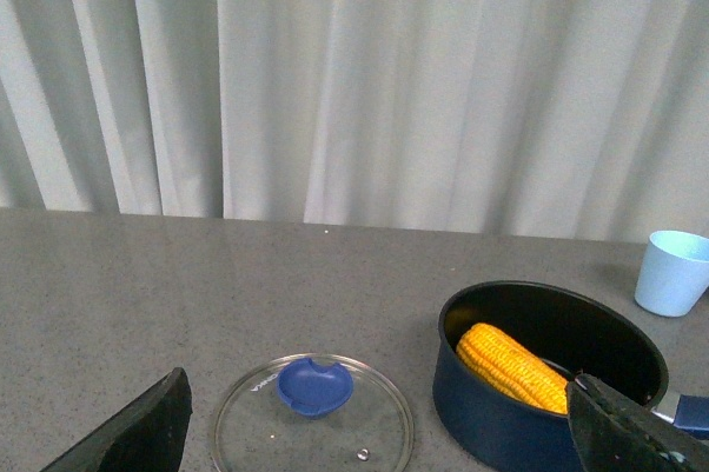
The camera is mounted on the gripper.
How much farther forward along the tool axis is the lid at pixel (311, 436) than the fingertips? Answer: about 19.9 centimetres
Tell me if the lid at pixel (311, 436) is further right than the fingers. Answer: no
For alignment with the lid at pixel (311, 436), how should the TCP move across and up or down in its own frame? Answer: left by 2.5 centimetres and down by 23.1 centimetres
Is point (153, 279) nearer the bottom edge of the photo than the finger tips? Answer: no
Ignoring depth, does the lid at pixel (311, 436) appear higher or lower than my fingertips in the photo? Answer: lower
